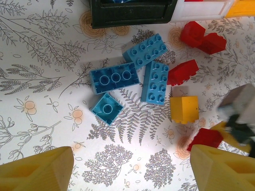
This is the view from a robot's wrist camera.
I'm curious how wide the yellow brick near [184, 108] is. Somewhere near 4.3 cm.
